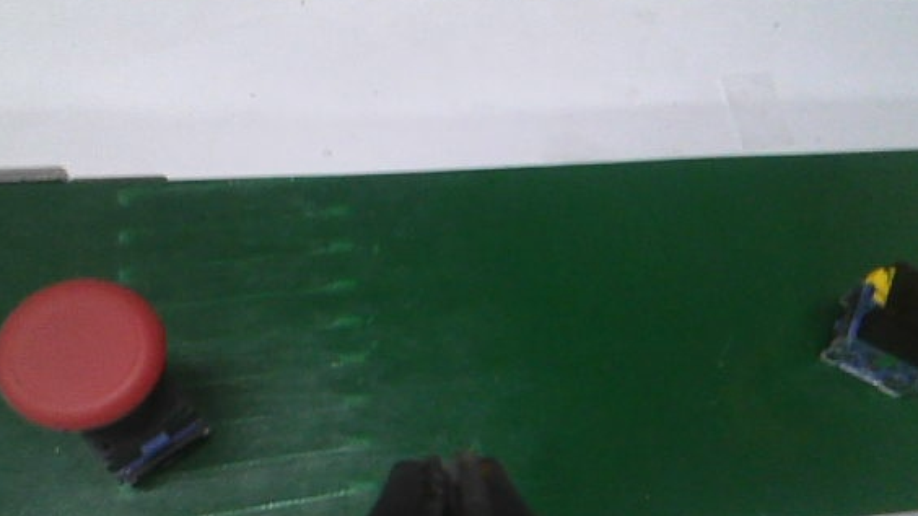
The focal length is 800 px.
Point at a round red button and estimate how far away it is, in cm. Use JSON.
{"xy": [78, 358], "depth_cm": 20.4}
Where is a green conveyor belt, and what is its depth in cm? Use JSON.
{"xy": [611, 329], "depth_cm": 29.3}
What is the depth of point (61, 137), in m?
0.364
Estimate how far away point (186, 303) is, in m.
0.276
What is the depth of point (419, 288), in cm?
28.9
